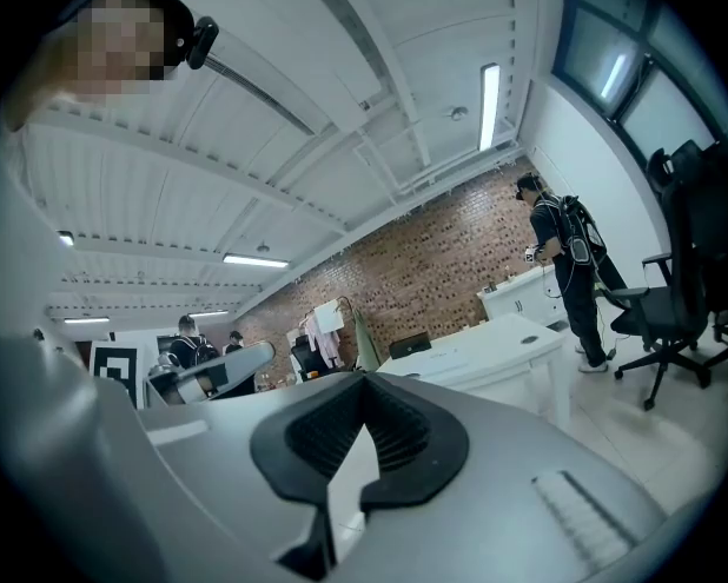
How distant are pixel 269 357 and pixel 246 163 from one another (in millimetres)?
2189

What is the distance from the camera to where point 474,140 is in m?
1.926

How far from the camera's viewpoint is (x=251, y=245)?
2.837 metres

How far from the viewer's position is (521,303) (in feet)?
5.463

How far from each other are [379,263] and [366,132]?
193.7 cm

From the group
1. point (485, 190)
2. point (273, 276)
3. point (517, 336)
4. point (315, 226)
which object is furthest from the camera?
point (273, 276)

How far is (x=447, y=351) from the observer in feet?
2.562

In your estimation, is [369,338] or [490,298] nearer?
[490,298]

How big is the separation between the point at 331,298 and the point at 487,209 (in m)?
3.107

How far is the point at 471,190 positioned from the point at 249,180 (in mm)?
3037

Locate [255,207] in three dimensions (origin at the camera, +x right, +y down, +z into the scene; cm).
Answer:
(-145.7, -110.5, 202.1)

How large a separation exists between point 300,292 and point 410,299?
2427 millimetres

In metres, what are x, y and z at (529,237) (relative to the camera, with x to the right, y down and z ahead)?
(2.353, -0.751, 1.913)

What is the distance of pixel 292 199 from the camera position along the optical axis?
213.8cm

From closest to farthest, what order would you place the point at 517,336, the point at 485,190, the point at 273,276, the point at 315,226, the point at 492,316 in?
the point at 517,336 < the point at 492,316 < the point at 485,190 < the point at 315,226 < the point at 273,276

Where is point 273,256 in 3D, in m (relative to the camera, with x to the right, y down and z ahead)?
(-1.910, -0.739, 3.495)

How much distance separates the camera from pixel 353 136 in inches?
61.91

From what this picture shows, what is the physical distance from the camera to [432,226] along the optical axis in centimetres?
256.9

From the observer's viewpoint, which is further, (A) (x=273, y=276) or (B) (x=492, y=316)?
(A) (x=273, y=276)

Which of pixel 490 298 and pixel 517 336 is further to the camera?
pixel 490 298

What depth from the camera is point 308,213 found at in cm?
239.7

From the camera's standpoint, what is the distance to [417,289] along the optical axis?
2.711 metres

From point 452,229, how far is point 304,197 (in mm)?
2235
